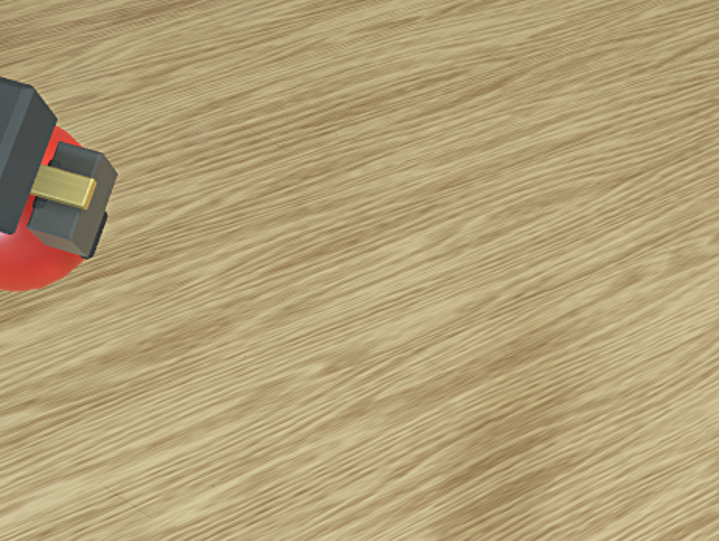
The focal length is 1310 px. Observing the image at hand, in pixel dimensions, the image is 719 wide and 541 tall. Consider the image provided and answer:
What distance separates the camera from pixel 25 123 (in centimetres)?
42.4

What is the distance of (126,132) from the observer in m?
1.029

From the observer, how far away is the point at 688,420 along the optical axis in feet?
3.084

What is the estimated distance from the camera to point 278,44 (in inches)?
44.17

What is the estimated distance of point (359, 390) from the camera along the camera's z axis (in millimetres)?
911

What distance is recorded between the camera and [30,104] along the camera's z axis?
424 millimetres

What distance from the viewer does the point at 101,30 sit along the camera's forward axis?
1.098 metres

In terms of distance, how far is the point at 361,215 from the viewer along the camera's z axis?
1.014 m
